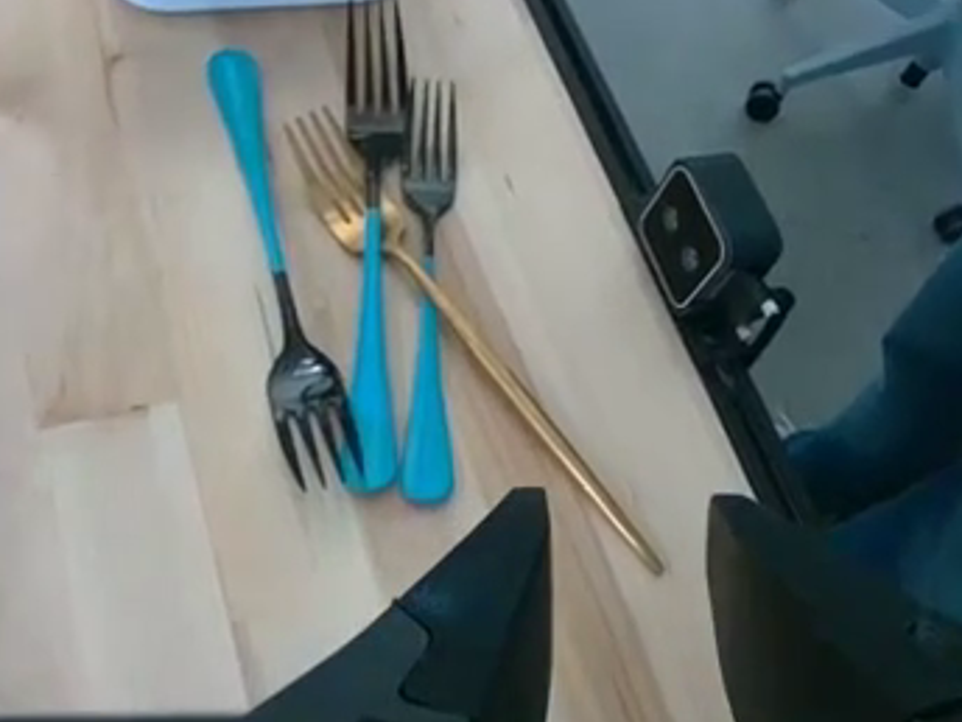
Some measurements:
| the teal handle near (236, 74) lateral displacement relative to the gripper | 5.5 inches left |
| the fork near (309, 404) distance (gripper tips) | 8.9 inches |
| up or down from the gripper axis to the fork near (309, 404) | down |
